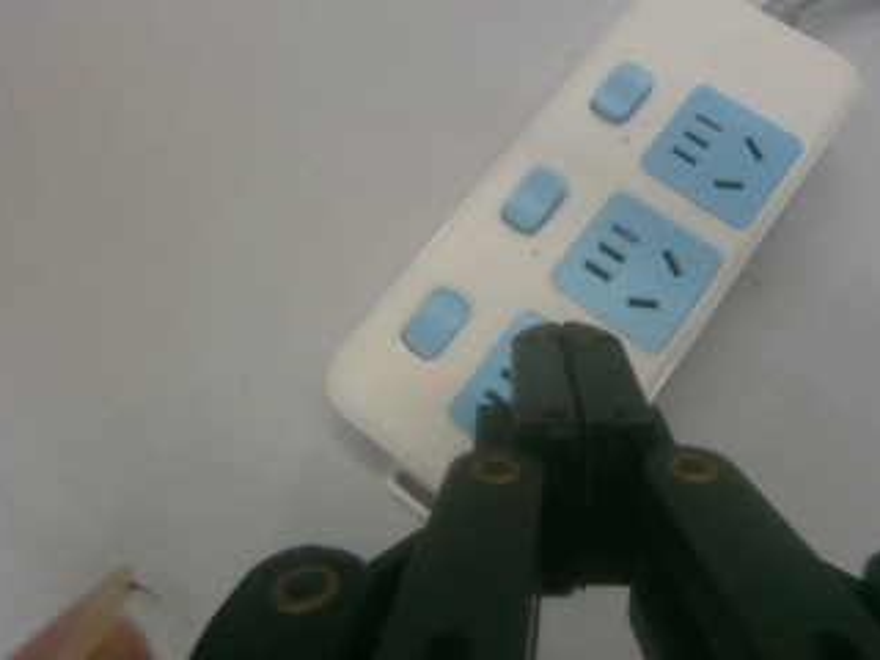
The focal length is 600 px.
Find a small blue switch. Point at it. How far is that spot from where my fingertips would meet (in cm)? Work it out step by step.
Where the fingertips would meet: pixel (555, 364), depth ~ 11.2 cm
Small blue switch: pixel (438, 323), depth ~ 15.2 cm
Forward = object depth - fingertip depth = 15.2 - 11.2 = 4.0 cm
Right of the fingertips ~ -2.6 cm
Down from the fingertips ~ -0.8 cm
Straight-line distance = sqrt(forward**2 + right**2 + down**2) = sqrt(4.0**2 + (-2.6)**2 + (-0.8)**2) = 4.8 cm
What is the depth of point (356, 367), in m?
0.151
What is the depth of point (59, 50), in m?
0.209
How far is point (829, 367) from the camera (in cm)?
17.8
